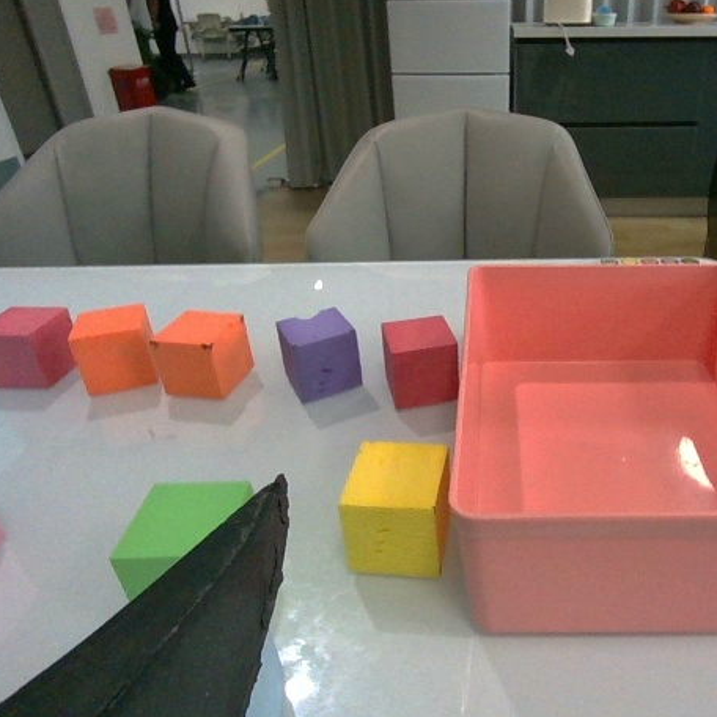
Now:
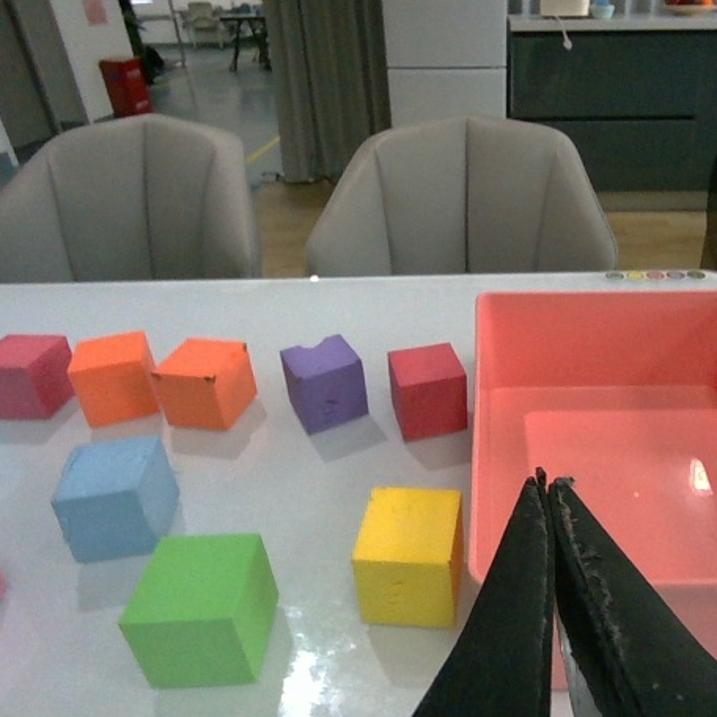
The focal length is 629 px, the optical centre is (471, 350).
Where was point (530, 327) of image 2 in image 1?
[522, 301]
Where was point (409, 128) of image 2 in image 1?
[409, 119]
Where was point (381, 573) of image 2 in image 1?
[367, 518]
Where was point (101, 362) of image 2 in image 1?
[101, 331]
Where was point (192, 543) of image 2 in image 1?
[184, 488]
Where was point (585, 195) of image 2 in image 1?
[582, 187]
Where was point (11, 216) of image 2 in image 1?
[18, 204]
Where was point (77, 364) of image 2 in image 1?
[78, 332]
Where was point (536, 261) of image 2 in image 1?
[534, 252]
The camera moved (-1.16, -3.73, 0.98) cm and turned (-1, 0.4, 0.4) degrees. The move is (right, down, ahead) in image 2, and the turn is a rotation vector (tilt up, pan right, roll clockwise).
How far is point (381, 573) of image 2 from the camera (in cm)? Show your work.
Match in image 1: (367, 518)
Lens distortion: small
Without the rotation = (367, 518) rotated by (1, -0.4, -0.4) degrees = (364, 507)
Disparity in y = 507 - 573 = -66 px
Pixels from centre = 507 - 350 = 157 px
Depth = (focal length · move down - pixels from centre · move ahead) / disparity = (629 · (-3.73) - 157 · 0.98) / (-66) = (-2346.17 - 153.86) / (-66) = -2500.03 / (-66) = 37.9 cm
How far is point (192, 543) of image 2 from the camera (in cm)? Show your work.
Match in image 1: (184, 488)
Lens distortion: small
Without the rotation = (184, 488) rotated by (1, -0.4, -0.4) degrees = (181, 479)
Disparity in y = 479 - 543 = -64 px
Pixels from centre = 479 - 350 = 129 px
Depth = (focal length · move down - pixels from centre · move ahead) / disparity = (629 · (-3.73) - 129 · 0.98) / (-64) = (-2346.17 - 126.42) / (-64) = -2472.59 / (-64) = 38.6 cm
